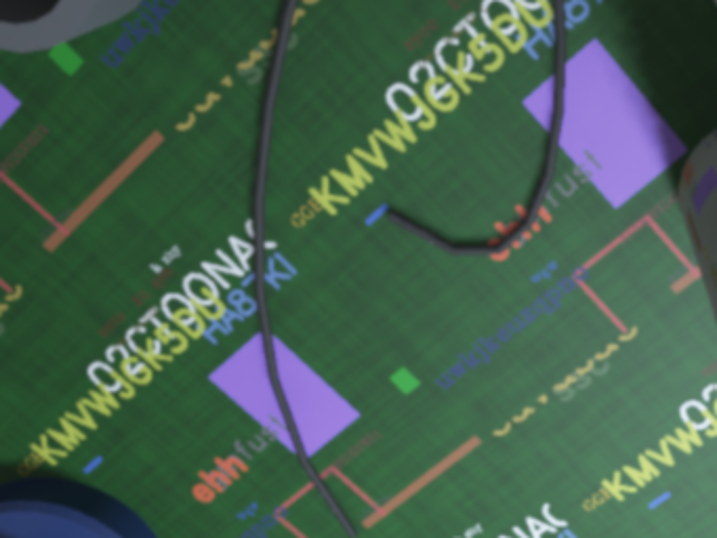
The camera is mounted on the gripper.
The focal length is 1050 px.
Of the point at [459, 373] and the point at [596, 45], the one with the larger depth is the point at [459, 373].
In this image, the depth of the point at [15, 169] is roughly 406 mm.
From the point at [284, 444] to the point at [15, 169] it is 142 mm.
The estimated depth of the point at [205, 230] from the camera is 402 mm.
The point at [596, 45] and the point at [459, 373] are 135 mm apart.
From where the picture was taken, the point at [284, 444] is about 433 mm away.
